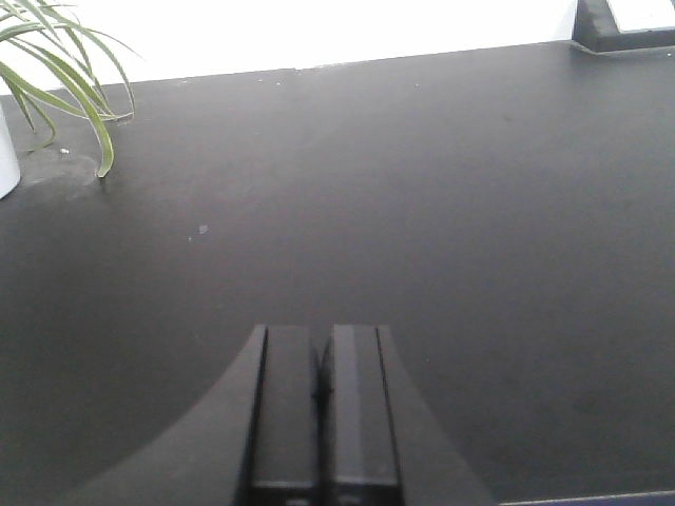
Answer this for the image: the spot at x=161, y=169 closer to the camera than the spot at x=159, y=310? no
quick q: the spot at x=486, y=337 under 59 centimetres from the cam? yes
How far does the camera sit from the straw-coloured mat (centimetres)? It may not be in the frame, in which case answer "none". none
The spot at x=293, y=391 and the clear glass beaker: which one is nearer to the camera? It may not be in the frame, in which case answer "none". none
